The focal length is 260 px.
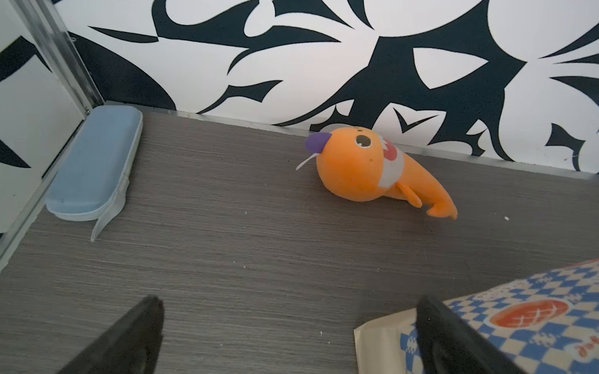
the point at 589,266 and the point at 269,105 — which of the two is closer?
the point at 589,266

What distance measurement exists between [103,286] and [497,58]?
0.614 meters

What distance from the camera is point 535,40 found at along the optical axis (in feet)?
1.237

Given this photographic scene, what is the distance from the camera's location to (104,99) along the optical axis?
46.3 centimetres

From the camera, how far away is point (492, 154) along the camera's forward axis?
0.563 m

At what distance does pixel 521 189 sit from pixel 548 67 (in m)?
0.203

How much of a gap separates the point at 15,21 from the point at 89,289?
0.354 m

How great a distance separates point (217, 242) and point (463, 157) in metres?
0.502

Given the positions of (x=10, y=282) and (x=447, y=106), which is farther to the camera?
(x=447, y=106)

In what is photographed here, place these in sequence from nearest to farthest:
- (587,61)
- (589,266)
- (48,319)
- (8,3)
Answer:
(589,266), (48,319), (8,3), (587,61)

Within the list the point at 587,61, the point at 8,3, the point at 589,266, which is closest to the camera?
the point at 589,266

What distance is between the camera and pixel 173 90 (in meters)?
0.448

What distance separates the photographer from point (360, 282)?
14.50 inches

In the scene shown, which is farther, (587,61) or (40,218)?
(587,61)

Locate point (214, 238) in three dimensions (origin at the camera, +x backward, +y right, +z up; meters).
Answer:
(-0.362, -0.118, -0.065)

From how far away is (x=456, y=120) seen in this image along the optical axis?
493mm

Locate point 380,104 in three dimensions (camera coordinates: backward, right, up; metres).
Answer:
(-0.466, 0.143, 0.140)

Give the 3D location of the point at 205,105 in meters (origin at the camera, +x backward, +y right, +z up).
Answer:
(-0.473, -0.178, 0.145)

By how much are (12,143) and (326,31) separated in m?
0.476

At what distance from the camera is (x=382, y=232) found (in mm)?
413

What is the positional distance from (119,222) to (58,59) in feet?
0.887

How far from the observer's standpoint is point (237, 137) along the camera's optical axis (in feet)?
1.495

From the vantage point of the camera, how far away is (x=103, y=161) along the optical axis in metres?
0.349
